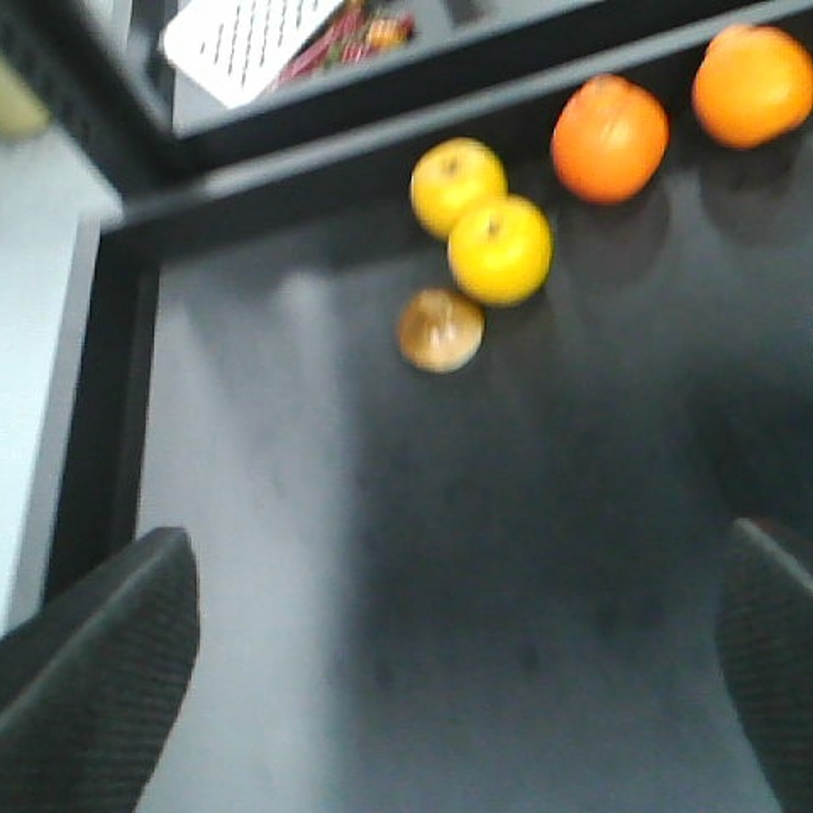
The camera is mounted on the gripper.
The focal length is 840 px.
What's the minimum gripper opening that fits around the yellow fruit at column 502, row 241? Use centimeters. It's about 7.8 centimeters across.
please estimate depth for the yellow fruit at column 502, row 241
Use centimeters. The depth is 62.3 centimeters.
